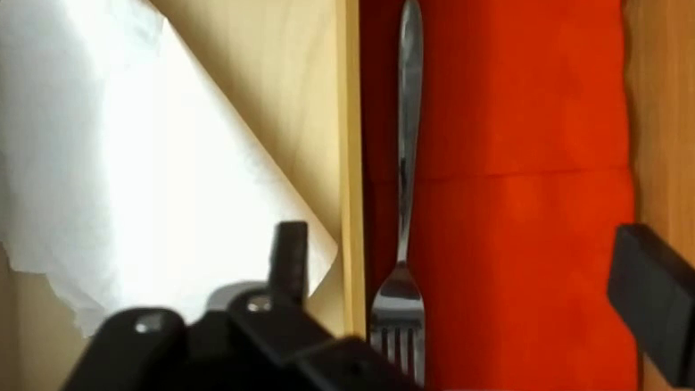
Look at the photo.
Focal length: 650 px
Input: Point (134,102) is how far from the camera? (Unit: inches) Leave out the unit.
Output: 12.1
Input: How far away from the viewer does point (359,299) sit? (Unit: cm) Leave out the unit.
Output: 27.9
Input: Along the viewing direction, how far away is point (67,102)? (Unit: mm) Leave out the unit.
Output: 310
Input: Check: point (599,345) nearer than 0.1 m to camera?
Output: No
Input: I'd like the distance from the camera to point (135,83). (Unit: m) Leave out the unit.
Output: 0.307
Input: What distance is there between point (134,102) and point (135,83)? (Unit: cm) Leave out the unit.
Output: 0.9
